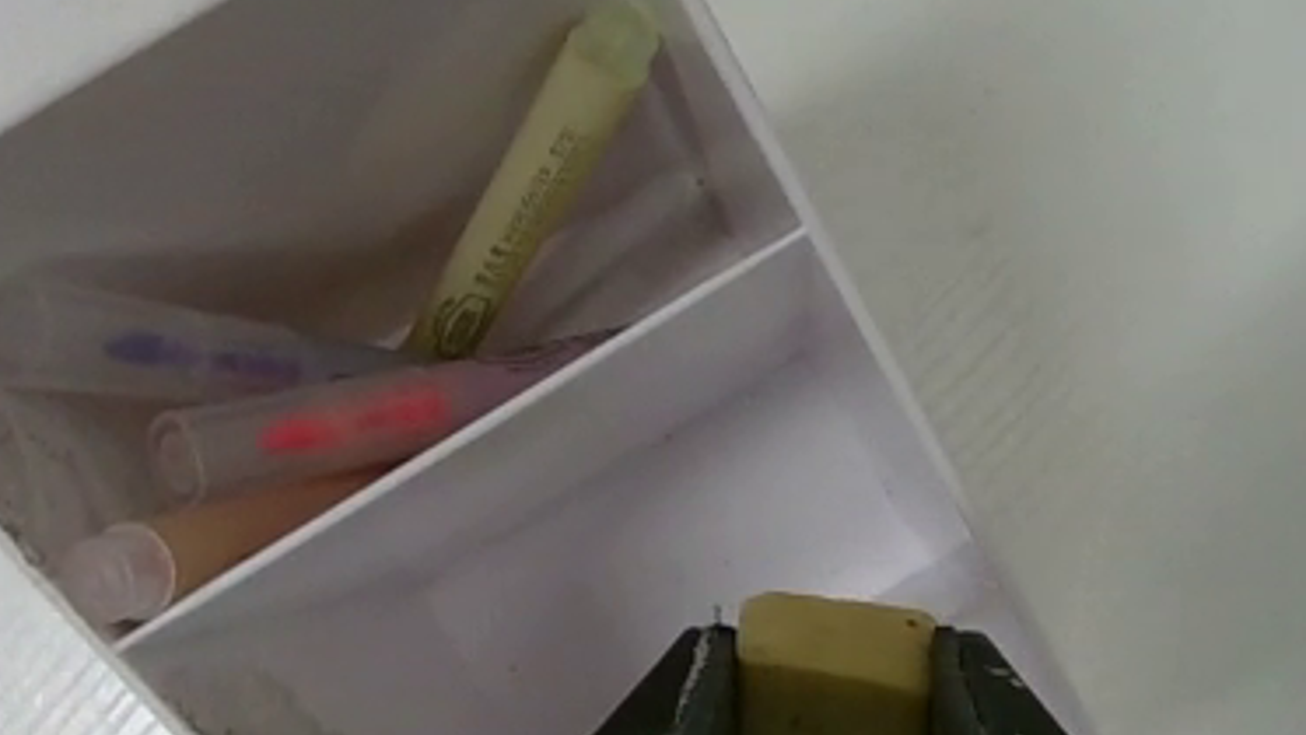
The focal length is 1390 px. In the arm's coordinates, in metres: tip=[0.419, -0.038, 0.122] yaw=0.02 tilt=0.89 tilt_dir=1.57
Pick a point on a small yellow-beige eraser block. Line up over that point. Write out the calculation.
Small yellow-beige eraser block: pixel (831, 670)
Going straight down, the gripper lands at: (832, 662)
Gap right in the picture ≈ 0.000 m
Gap up in the picture ≈ 0.000 m
Picture right, in the arm's axes = (cos(yaw), sin(yaw)) = (cos(0.02), sin(0.02)) = (1.000, 0.020)
Picture up, in the arm's axes = (-sin(yaw), cos(yaw)) = (-0.020, 1.000)
Move = gap right × picture right + gap up × picture up = 0.000 × (1.000, 0.020) + 0.000 × (-0.020, 1.000) = (0.000, 0.000) m
Target = tip + move = (0.419, -0.038) + (0.000, 0.000) = (0.419, -0.038) m
Distance to move = √(0.000² + 0.000²) = 0.000 m
Lined up already (within 0.02 m)? 0.000 < 0.02, so yes
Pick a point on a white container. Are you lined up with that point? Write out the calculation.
White container: pixel (278, 162)
Going straight down, the gripper lands at: (832, 662)
Gap right in the picture ≈ -0.068 m
Gap up in the picture ≈ 0.059 m
Picture right, in the arm's axes = (cos(yaw), sin(yaw)) = (cos(0.02), sin(0.02)) = (1.000, 0.020)
Picture up, in the arm's axes = (-sin(yaw), cos(yaw)) = (-0.020, 1.000)
Move = gap right × picture right + gap up × picture up = -0.068 × (1.000, 0.020) + 0.059 × (-0.020, 1.000) = (-0.069, 0.058) m
Target = tip + move = (0.419, -0.038) + (-0.069, 0.058) = (0.350, 0.020) m
Distance to move = √((-0.069)² + 0.058²) = 0.090 m
Lined up (within 0.02 m)? 0.090 ≥ 0.02, so no
